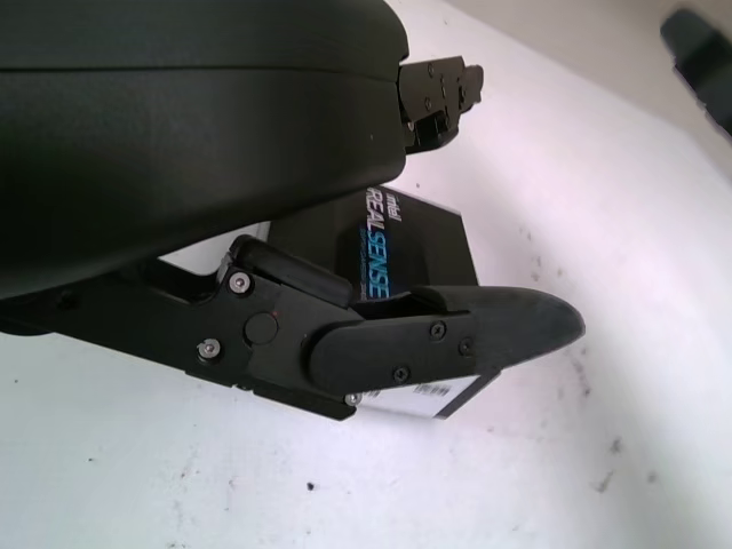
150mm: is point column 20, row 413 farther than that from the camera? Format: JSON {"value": false}
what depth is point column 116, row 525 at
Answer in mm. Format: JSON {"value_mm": 101}
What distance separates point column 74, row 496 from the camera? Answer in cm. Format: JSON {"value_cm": 10.0}
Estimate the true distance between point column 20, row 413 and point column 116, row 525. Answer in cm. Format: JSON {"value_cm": 3.4}
